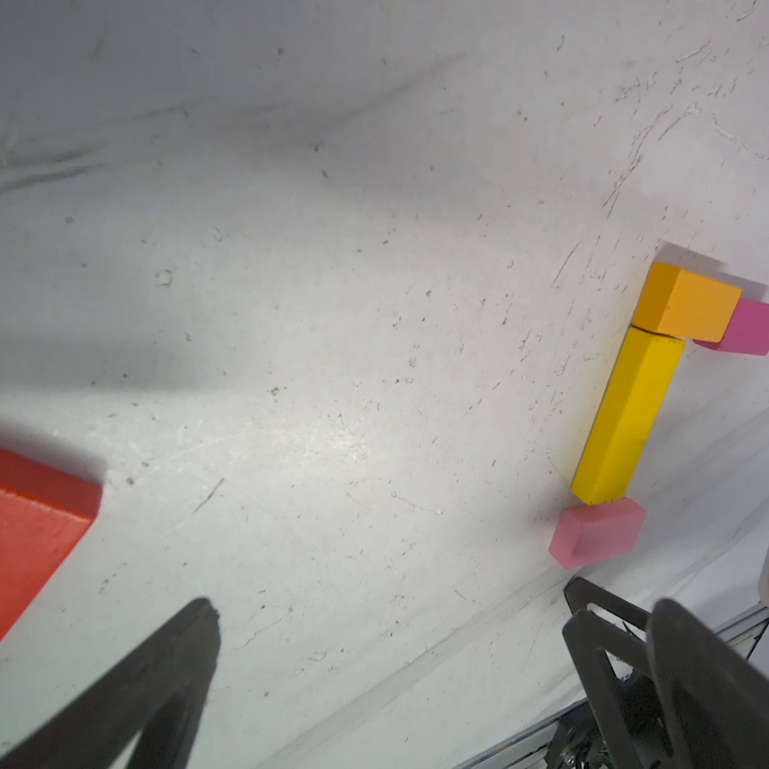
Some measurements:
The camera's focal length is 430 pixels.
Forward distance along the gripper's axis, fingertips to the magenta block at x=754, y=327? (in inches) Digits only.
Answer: 6.8
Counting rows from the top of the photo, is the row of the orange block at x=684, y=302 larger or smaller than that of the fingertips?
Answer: smaller
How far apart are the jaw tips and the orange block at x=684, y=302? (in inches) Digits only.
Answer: 7.2
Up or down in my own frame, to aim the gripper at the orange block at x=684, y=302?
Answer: up
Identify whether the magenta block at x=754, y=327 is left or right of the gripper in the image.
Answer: right
